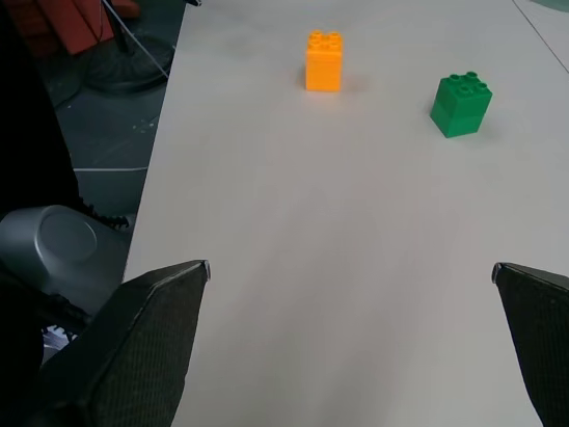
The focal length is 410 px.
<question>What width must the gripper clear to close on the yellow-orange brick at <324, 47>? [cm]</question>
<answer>Approximately 2.8 cm.</answer>
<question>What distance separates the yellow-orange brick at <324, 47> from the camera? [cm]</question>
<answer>I'd say 34.2 cm.</answer>
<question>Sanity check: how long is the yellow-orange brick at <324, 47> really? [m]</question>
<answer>Looks like 0.045 m.</answer>
